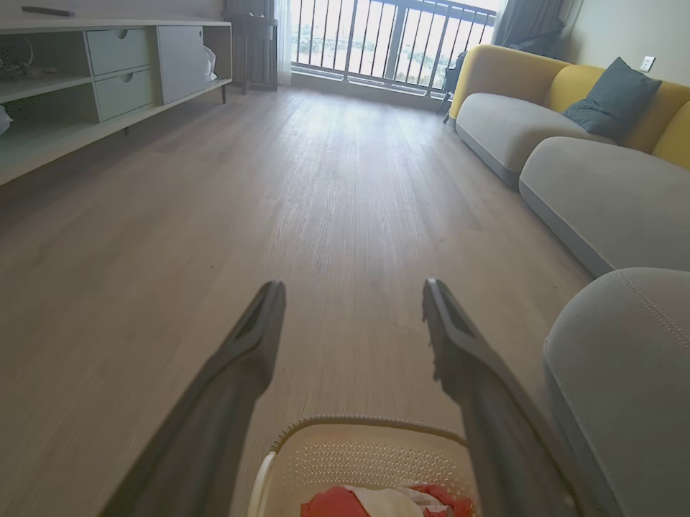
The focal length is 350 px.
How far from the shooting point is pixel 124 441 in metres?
0.576

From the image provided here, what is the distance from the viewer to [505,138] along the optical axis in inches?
71.04

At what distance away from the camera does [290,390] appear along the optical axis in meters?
0.682

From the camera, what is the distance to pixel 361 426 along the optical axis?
49.1cm

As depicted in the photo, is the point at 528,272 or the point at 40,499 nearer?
the point at 40,499

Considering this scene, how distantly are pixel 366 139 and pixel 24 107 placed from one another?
1591 millimetres

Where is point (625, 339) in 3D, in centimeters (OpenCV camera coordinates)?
(42.8, 12.6, 51.0)

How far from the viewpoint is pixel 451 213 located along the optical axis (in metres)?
1.448

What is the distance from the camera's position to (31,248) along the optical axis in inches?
36.79

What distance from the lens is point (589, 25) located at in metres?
2.415

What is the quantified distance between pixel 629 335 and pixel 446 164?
1.639 m

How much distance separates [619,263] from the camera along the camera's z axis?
1009mm

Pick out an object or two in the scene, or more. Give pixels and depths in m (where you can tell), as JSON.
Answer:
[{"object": "balcony railing", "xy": [395, 42], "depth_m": 3.203}, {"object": "low cabinet", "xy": [51, 94]}, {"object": "dark pillow", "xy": [616, 96], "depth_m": 1.589}]

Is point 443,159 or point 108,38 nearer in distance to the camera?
point 108,38

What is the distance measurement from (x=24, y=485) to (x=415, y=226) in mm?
1169

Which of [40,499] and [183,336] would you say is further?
[183,336]

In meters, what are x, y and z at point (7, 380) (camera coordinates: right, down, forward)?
(-0.603, 0.219, 0.637)

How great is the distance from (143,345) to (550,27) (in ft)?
11.940
